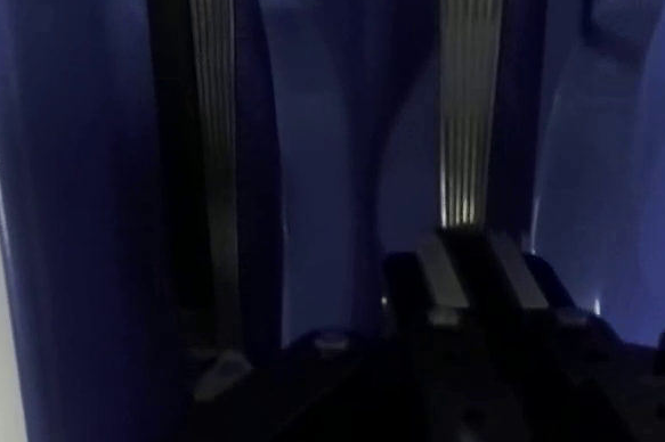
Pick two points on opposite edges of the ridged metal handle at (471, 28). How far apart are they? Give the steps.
Actual span: about 1.2 cm
Opposite edges: (439, 26), (500, 31)
Span in the image = sqrt((500 - 439)^2 + (31 - 26)^2) = 61 px
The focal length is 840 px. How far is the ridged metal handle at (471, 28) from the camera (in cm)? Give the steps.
Depth = focal length * actual span / span in the image = 840 * 1.2 / 61 = 16.5 cm
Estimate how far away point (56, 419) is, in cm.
22.1
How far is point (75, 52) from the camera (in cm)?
20.5
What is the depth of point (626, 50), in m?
0.18
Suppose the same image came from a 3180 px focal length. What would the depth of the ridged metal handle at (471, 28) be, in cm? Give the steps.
Depth = focal length * actual span / span in the image = 3180 * 1.2 / 61 = 62.6 cm
